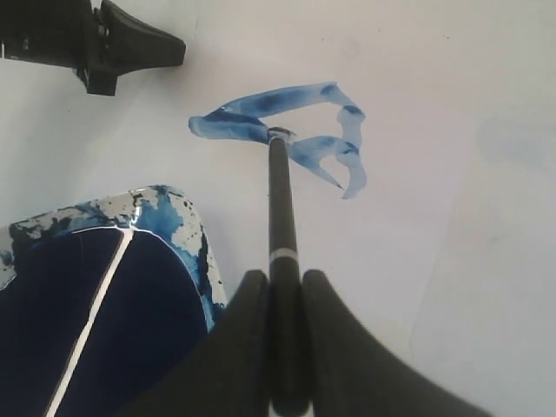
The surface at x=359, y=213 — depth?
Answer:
35.3 centimeters.
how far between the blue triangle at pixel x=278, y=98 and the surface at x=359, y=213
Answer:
13.1 centimeters.
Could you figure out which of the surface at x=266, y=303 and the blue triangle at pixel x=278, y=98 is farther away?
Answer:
The blue triangle at pixel x=278, y=98.
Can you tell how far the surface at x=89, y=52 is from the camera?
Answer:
32.5 centimeters.
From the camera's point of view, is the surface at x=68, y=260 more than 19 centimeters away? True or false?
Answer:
True.
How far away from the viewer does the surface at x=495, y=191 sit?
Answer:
34.7 centimeters.
